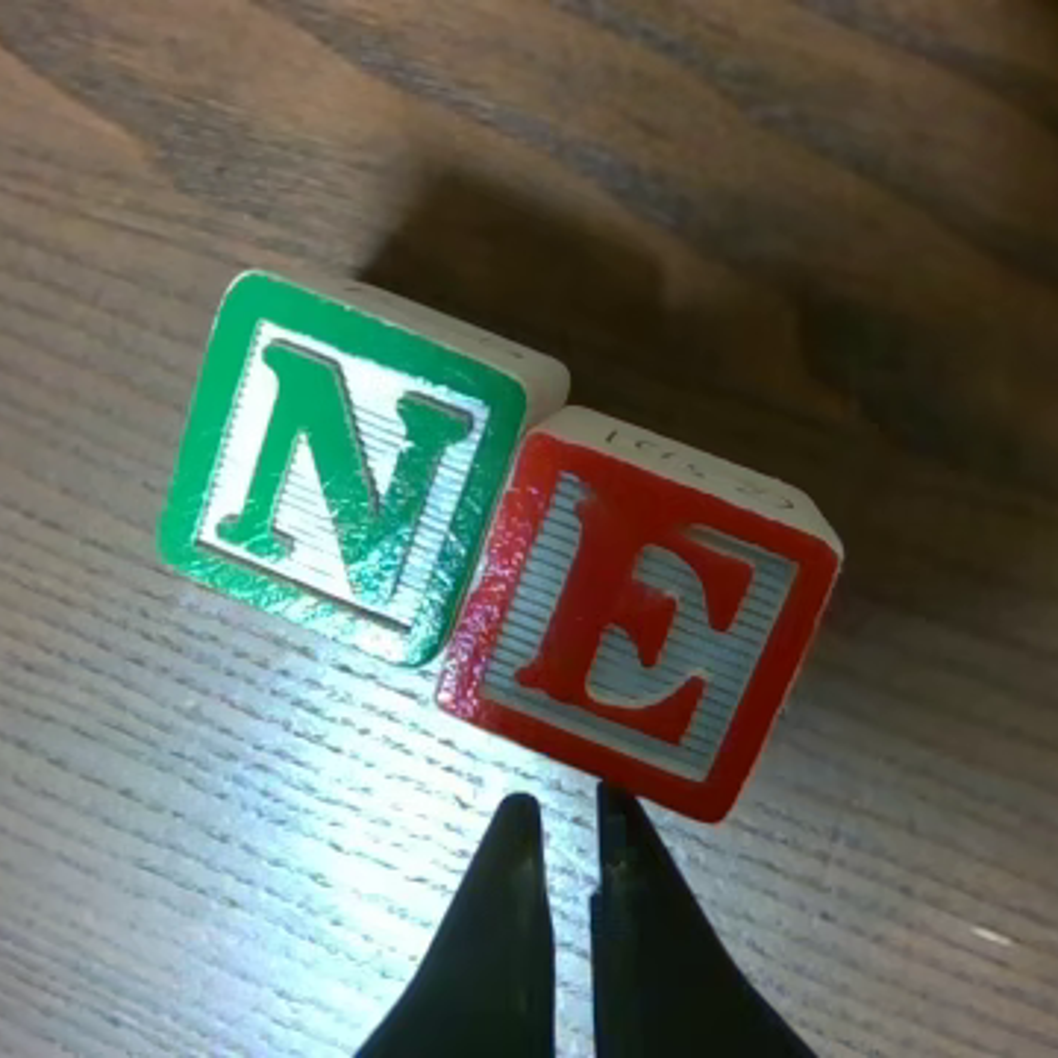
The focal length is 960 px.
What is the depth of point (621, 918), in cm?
6.9
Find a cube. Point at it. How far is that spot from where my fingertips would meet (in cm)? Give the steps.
Where the fingertips would meet: at (538, 874), depth ≈ 9.5 cm
Cube: at (362, 409), depth ≈ 8.6 cm
Forward = object depth − fingertip depth = 8.6 − 9.5 = -0.9 cm
Right of the fingertips ≈ -1.6 cm
Down from the fingertips ≈ -4.5 cm
Straight-line distance = √(forward² + right² + down²) = √((-0.9)² + (-1.6)² + (-4.5)²) = 4.9 cm
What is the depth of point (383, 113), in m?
0.110
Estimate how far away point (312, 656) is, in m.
0.124
